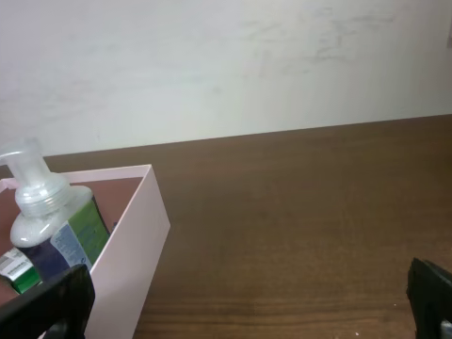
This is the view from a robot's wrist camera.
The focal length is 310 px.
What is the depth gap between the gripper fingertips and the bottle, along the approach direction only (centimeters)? approximately 13.7 cm
